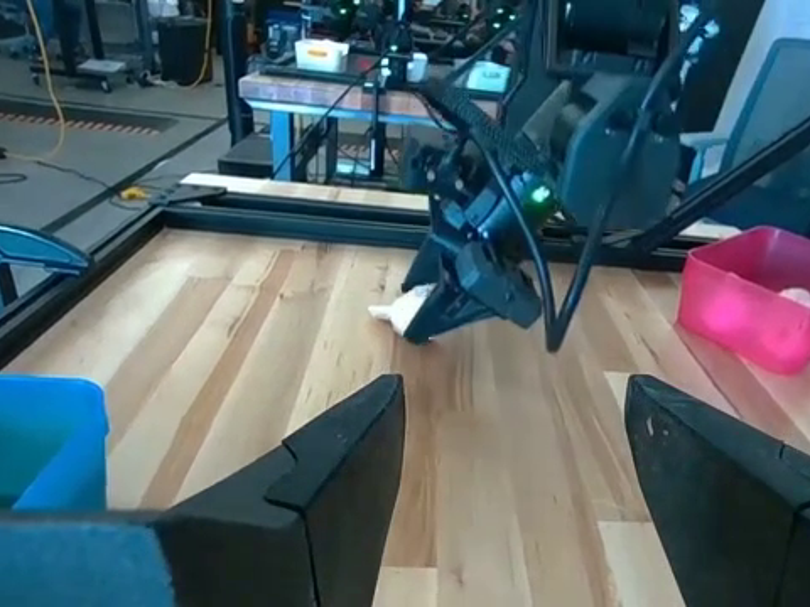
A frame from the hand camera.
Query: find the forward offset of the blue bin at (21, 427) from the fingertips along the tool axis
I need it in cm. Roughly is fine.
Result: around 12 cm
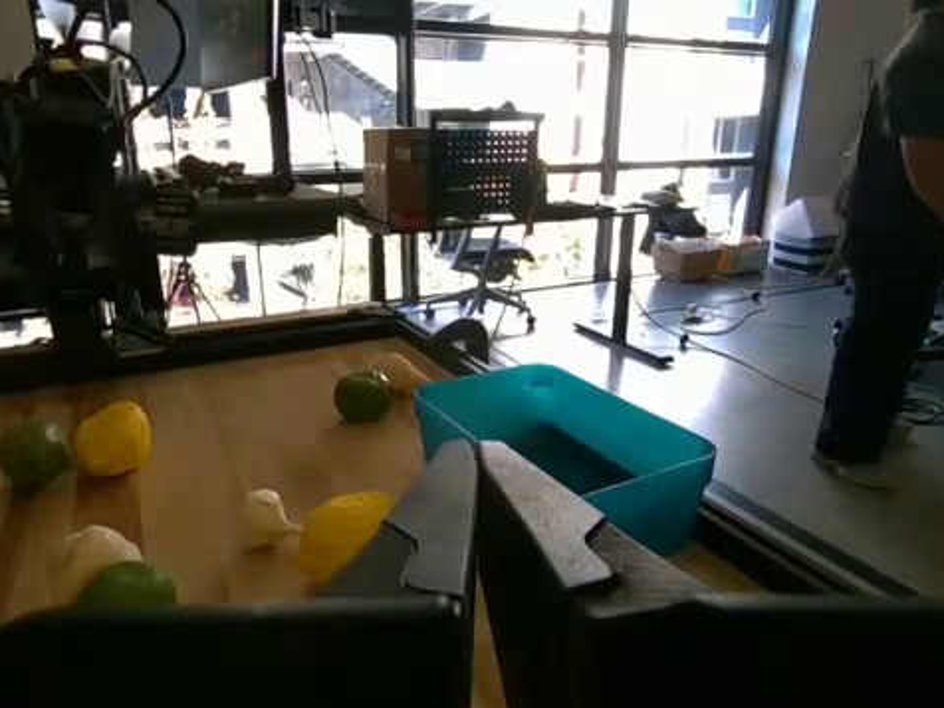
Query: find the forward offset of the blue bin at (500, 403) from the fingertips along the tool axis
I need it in cm. Roughly is fine.
Result: around 37 cm
